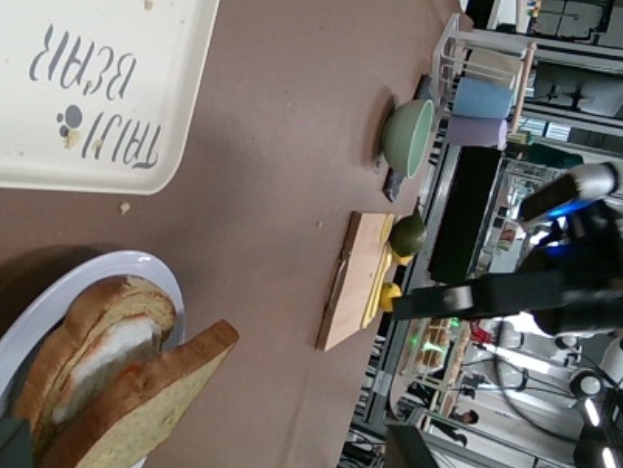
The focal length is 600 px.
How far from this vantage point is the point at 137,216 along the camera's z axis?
0.414 metres

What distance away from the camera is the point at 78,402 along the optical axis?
32.7 centimetres

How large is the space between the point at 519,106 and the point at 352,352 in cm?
60.9

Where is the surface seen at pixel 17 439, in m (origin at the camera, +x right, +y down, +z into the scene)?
(-0.070, 0.049, 0.136)

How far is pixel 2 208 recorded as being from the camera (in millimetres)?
297

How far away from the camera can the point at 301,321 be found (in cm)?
86.8

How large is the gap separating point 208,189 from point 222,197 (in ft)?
0.090

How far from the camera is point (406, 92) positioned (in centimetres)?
108.2

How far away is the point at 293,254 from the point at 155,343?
1.254ft

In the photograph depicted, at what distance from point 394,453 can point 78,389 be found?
237mm

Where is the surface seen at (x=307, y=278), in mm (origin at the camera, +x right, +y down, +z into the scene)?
(-7, 61, 833)

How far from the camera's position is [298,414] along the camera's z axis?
100.2 cm

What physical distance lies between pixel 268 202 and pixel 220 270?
0.102 m

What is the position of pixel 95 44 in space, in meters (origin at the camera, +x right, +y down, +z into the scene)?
(-0.121, -0.106, 0.324)

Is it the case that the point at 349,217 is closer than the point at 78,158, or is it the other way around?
the point at 78,158

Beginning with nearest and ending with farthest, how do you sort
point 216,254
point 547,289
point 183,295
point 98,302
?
point 98,302
point 547,289
point 183,295
point 216,254

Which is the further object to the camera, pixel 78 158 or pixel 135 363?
pixel 135 363

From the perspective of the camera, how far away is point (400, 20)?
35.68 inches

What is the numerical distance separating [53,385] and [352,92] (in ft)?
1.891

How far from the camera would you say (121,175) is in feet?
1.246

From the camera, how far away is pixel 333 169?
0.809m

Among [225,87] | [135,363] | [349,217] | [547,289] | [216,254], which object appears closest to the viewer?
[135,363]

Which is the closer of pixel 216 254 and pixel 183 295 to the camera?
pixel 183 295
